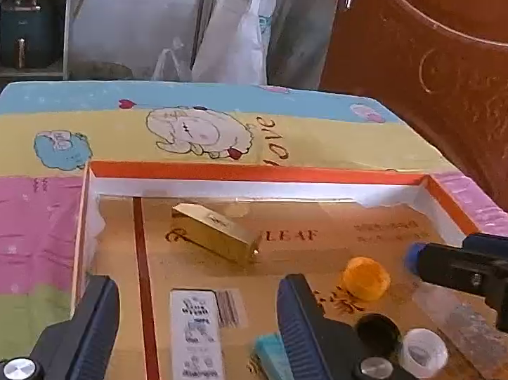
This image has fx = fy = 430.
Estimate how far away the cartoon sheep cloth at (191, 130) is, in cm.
44.2
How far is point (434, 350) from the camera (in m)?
0.21
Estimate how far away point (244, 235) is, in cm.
27.0
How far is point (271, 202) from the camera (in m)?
0.34
